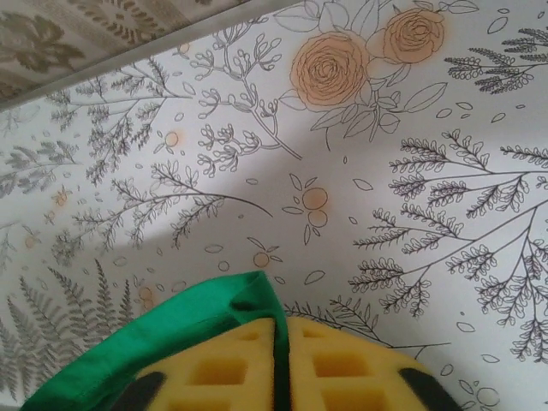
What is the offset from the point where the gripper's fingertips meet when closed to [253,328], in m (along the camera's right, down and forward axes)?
(-0.007, -0.005, -0.011)

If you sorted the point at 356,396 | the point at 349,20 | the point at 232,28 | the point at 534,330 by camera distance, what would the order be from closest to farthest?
the point at 356,396
the point at 534,330
the point at 349,20
the point at 232,28

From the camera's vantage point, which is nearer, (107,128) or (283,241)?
(283,241)

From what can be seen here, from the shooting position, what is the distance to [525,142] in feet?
0.455

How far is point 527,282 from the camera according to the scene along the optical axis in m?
0.137

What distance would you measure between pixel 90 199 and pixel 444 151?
0.210 metres

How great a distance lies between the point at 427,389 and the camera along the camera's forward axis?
0.188 feet

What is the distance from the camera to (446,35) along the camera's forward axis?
150 mm

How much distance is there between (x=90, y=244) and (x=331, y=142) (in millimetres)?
167

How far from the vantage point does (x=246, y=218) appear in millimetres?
180

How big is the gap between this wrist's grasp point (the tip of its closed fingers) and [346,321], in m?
0.077

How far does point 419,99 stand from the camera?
6.03 inches

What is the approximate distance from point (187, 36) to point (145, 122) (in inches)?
2.48

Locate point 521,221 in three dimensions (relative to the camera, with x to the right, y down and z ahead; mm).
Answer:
(102, 7, 138)

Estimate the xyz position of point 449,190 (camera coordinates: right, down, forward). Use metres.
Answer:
(0.077, -0.007, 0.148)

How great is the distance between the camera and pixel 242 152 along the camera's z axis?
7.17 inches

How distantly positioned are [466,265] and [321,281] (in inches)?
2.55

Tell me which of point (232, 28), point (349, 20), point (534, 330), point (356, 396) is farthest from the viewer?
point (232, 28)

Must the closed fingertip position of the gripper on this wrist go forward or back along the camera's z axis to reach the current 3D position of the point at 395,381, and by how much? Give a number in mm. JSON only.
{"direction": "back", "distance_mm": 34}

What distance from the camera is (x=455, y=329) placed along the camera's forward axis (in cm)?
14.5

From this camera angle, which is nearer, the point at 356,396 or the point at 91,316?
the point at 356,396

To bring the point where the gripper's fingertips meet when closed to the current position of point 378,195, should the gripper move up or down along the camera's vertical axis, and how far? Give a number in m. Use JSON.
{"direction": "up", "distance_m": 0.040}

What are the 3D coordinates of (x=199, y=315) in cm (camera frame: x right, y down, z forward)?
(-3.0, 4.3, 13.1)

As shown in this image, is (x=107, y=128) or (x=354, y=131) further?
(x=107, y=128)

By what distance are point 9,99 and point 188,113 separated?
17.5 centimetres

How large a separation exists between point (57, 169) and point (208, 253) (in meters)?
0.132

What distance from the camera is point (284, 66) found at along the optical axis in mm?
176
